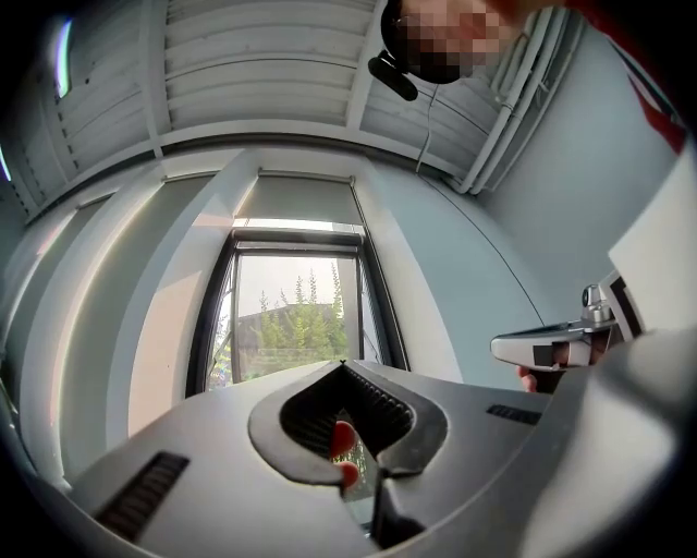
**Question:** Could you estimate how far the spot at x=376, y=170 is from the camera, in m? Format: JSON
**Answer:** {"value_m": 1.003}

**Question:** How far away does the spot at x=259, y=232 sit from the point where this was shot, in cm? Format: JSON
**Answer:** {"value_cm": 75.4}

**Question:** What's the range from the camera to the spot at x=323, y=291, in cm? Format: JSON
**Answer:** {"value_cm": 88.9}

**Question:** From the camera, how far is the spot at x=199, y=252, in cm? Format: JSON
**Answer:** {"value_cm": 46.5}

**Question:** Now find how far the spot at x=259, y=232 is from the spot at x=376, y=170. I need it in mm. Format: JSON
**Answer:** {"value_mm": 860}

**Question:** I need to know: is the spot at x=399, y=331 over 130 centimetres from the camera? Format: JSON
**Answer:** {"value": false}

